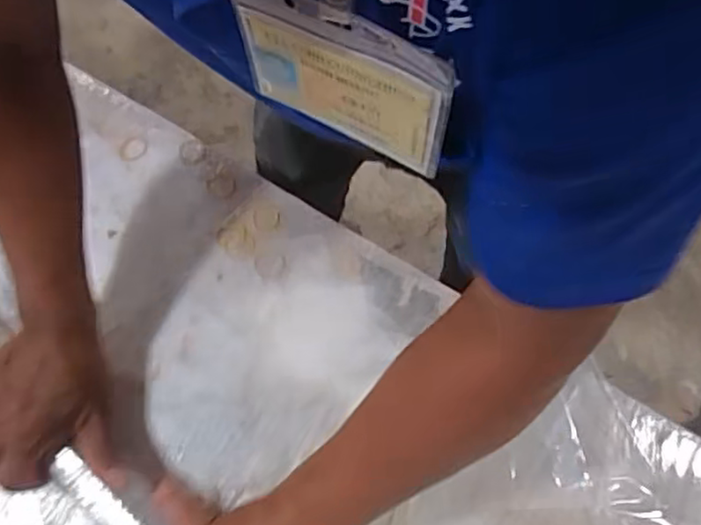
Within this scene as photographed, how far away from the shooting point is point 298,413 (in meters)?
0.56

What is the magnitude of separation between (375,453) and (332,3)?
0.897 ft

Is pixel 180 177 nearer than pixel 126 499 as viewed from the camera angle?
No

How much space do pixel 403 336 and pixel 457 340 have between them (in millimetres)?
219

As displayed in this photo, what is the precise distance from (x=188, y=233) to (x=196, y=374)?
144 mm

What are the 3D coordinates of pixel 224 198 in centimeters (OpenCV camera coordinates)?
(-12.8, -6.5, 65.6)

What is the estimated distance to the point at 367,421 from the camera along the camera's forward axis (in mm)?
426

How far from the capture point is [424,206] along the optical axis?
147.9cm

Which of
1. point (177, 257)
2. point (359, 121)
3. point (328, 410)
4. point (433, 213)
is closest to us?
point (359, 121)

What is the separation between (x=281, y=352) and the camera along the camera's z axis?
58.6cm

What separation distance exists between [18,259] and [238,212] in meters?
0.21

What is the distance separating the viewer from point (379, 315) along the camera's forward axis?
60.0 centimetres

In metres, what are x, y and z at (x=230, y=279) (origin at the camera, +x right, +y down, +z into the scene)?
(-0.113, 0.016, 0.615)

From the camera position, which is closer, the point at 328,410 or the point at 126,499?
the point at 126,499

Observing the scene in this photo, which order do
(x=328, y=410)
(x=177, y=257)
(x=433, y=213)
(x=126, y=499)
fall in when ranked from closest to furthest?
(x=126, y=499) → (x=328, y=410) → (x=177, y=257) → (x=433, y=213)

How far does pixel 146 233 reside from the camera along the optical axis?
64.4 cm

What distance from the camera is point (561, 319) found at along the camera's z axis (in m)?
0.33

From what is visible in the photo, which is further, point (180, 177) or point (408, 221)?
point (408, 221)

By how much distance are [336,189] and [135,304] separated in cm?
43.0

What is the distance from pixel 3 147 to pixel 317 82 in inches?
12.06

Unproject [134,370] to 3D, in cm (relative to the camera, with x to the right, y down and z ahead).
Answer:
(-19.3, 9.6, 58.3)

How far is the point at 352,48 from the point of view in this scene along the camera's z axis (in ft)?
0.82

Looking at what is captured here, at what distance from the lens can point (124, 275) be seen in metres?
0.62
